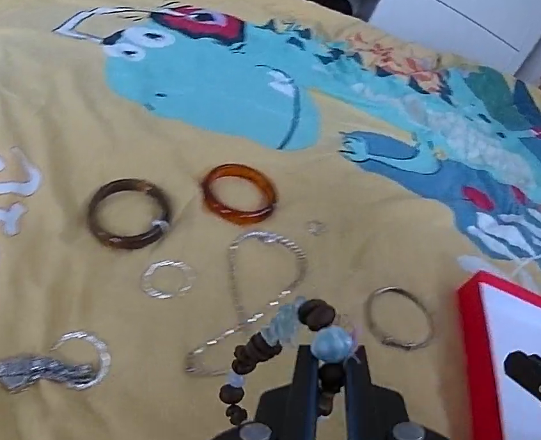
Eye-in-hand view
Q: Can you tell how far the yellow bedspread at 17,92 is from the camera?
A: It's 0.380m away.
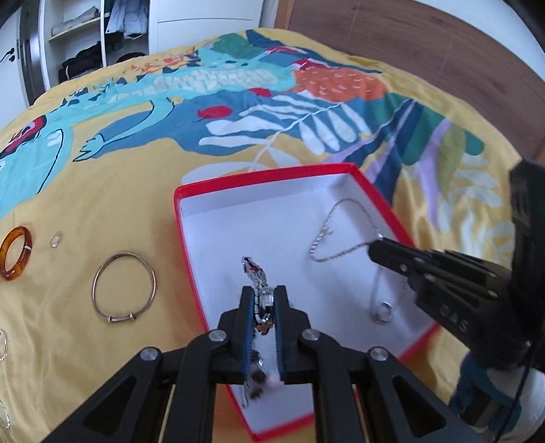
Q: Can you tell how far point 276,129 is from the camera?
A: It's 0.330m away.
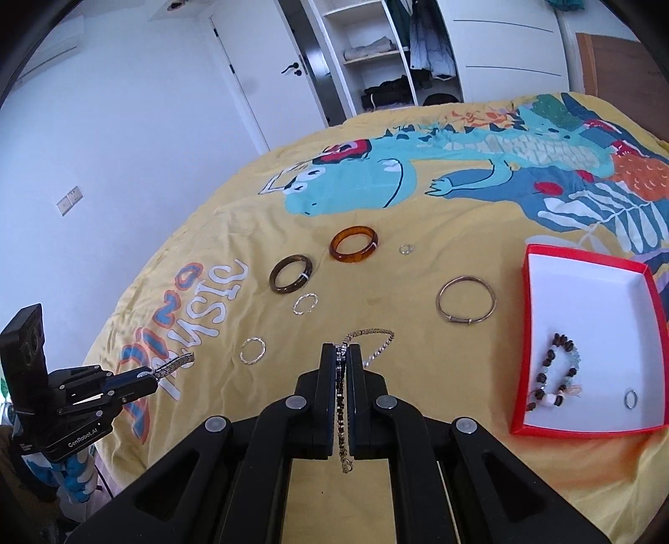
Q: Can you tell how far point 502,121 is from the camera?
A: It's 0.611m away.
